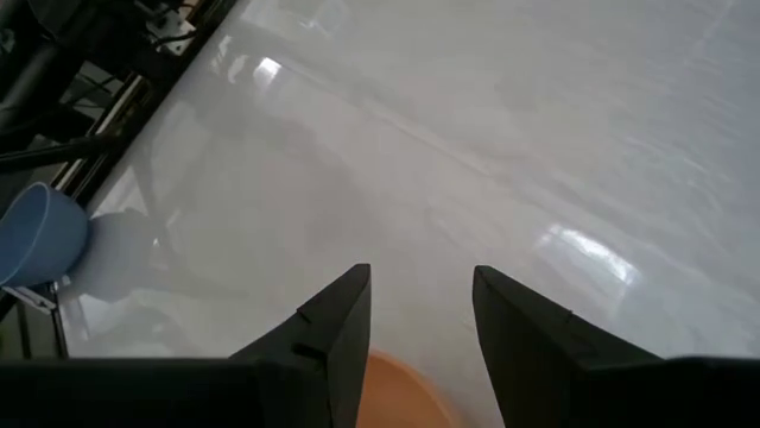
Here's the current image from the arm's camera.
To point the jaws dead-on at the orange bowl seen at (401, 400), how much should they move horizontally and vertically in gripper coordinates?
left by 0.1 cm, then down by 13.8 cm
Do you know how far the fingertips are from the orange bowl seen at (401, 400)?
16.6 cm
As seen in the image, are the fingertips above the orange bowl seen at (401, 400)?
yes
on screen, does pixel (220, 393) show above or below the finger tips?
below
